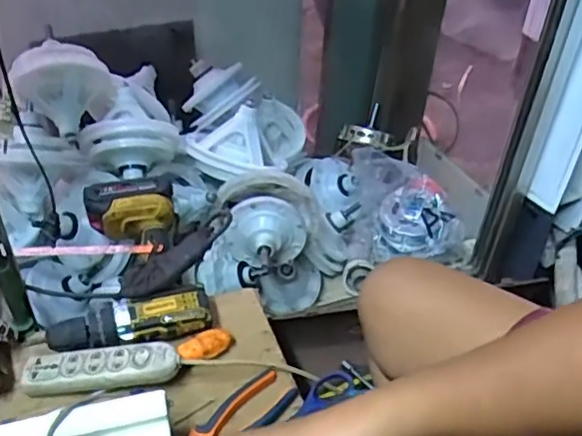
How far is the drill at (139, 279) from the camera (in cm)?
78.2
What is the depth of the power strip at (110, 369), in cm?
69.7
